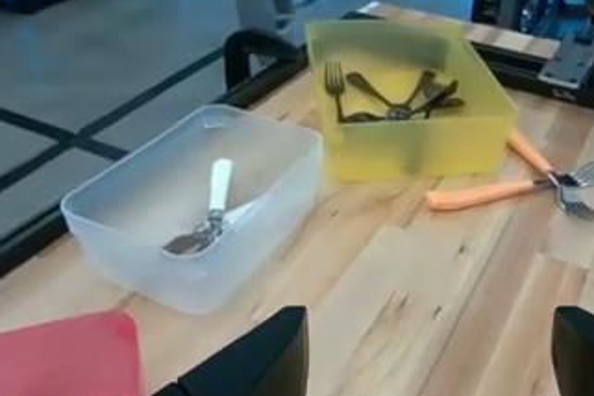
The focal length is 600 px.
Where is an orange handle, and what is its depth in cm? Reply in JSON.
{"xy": [470, 197], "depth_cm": 55.1}
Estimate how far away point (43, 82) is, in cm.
241.2
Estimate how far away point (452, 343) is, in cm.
42.9
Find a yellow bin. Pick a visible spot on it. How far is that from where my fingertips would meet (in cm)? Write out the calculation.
Where the fingertips would meet: pixel (431, 334), depth ≈ 11.0 cm
Yellow bin: pixel (450, 143), depth ≈ 56.5 cm
Forward = object depth - fingertip depth = 56.5 - 11.0 = 45.5 cm
Right of the fingertips ≈ 6.0 cm
Down from the fingertips ≈ -10.0 cm
Total distance = √(forward² + right² + down²) = √(45.5² + 6.0² + (-10.0)²) = 47.0 cm
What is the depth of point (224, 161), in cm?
55.6
